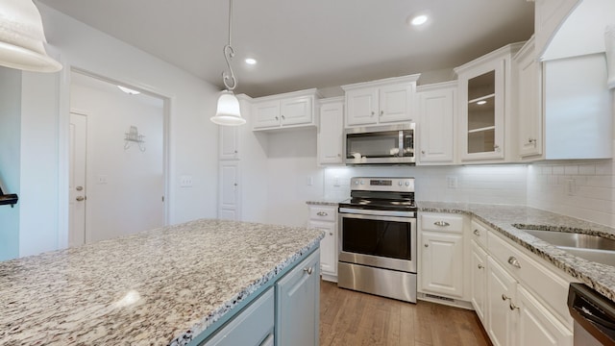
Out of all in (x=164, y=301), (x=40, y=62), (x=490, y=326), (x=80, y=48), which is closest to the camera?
(x=164, y=301)

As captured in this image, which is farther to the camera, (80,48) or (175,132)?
(175,132)

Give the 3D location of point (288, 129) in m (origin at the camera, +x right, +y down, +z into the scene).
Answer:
(-0.25, -0.57, 2.99)

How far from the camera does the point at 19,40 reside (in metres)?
0.67

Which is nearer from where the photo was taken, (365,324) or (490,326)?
(490,326)

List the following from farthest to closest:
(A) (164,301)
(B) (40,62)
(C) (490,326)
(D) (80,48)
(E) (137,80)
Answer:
(E) (137,80) → (D) (80,48) → (C) (490,326) → (B) (40,62) → (A) (164,301)

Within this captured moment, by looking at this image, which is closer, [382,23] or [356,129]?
[382,23]

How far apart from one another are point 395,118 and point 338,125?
637 mm

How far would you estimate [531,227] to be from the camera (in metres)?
1.42

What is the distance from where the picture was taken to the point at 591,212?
145 cm

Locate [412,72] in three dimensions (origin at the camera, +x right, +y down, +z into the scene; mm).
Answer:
(1224, -1168, 2658)

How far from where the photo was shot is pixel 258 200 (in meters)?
3.23

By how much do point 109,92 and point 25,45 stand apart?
137 inches

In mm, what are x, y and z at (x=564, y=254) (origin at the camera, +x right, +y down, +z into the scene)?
(1040, 328, 924)

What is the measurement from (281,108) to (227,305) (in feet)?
8.51

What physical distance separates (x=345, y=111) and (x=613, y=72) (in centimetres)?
186

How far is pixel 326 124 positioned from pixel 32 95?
8.07ft

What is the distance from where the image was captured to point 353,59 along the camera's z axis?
2.35m

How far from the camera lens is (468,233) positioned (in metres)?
1.99

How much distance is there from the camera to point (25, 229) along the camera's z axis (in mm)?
1595

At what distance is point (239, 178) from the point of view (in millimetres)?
2949

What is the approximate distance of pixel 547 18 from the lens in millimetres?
1230

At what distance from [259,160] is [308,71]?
1.37 metres
